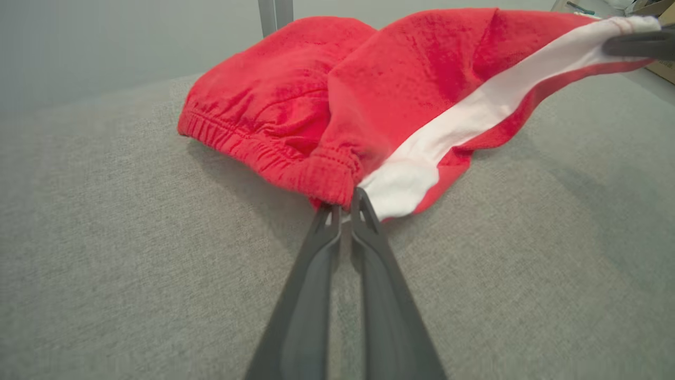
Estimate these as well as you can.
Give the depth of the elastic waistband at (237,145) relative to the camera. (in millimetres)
Roughly 150 millimeters

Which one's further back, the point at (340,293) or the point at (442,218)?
The point at (442,218)

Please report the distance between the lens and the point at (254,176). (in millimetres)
Roughly 192 millimeters

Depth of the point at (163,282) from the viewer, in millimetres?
Roughly 141 millimeters

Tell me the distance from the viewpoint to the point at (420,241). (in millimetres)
Roughly 172 millimeters

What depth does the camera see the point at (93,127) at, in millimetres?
Roughly 220 millimeters

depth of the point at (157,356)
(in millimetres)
Roughly 121 millimeters

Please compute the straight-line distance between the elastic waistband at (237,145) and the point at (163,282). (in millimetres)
Roughly 87 millimeters

